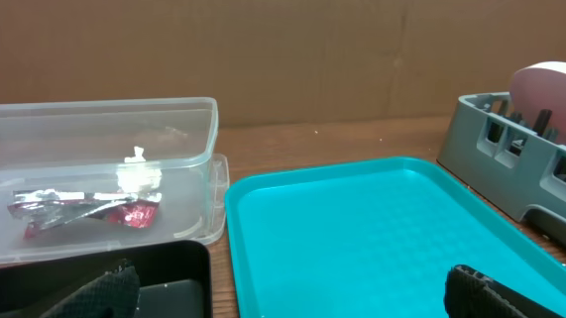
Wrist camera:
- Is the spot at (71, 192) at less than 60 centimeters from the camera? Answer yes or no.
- Yes.
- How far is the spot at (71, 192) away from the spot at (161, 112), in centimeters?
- Approx. 17.0 centimeters.
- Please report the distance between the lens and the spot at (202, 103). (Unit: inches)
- Approx. 16.6 inches.
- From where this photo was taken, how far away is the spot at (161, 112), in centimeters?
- Approx. 43.3 centimeters.
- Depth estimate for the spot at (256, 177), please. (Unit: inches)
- Approx. 16.7 inches.
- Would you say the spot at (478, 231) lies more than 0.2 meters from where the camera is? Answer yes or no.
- Yes.
